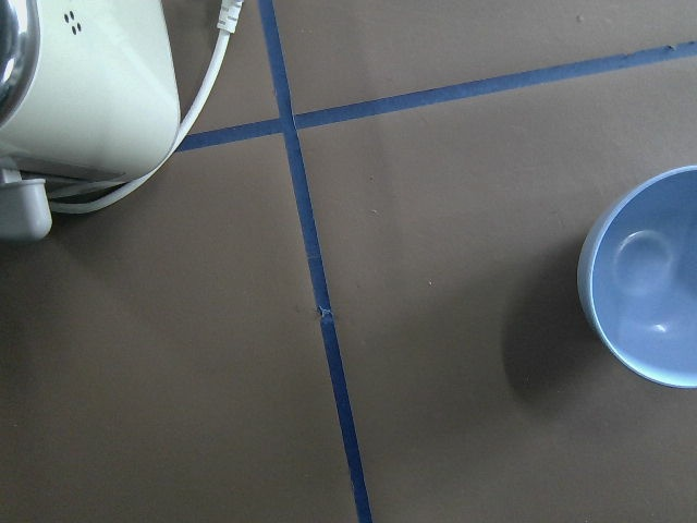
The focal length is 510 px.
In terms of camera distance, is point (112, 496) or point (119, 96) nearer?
point (119, 96)

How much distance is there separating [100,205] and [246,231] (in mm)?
100

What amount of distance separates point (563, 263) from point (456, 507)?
195mm

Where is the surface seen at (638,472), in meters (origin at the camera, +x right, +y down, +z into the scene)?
(0.213, 0.153, 0.371)

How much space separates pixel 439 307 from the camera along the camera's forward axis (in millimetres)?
360

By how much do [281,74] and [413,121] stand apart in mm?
95

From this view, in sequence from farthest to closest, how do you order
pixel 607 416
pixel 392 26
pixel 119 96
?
pixel 607 416
pixel 392 26
pixel 119 96

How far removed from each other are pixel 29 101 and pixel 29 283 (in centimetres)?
21.6

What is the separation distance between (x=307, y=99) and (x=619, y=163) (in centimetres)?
22.0

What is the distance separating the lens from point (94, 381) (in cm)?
36.4

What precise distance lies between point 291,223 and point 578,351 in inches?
8.85

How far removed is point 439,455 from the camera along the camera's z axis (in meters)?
0.370

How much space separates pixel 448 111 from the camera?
1.140ft

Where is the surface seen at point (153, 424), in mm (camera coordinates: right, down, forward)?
(-142, 116, 367)

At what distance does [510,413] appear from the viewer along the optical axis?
1.205ft

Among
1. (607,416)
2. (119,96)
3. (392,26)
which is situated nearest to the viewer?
(119,96)

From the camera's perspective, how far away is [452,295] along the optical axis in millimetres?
359

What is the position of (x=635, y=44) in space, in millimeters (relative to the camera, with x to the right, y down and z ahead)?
(195, -150, 344)

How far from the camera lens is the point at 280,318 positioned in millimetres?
361

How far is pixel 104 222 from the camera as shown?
353 millimetres

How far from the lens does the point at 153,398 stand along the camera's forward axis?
0.365 metres

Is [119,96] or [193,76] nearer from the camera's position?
[119,96]
